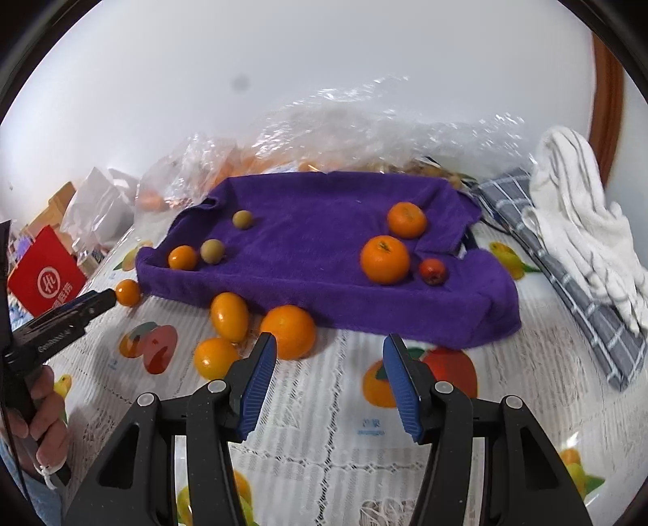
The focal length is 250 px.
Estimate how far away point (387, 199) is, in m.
0.306
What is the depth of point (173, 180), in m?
0.350
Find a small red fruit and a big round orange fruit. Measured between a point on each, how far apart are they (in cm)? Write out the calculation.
Small red fruit: pixel (432, 271), depth ≈ 19.8 cm
Big round orange fruit: pixel (288, 332), depth ≈ 16.3 cm
Gap in the image plane ≈ 12.1 cm
Depth gap = 19.8 - 16.3 = 3.5 cm
Distance = √(gap in the image plane² + depth gap²) = √(12.1² + 3.5²) = 12.6 cm
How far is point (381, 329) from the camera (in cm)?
18.0
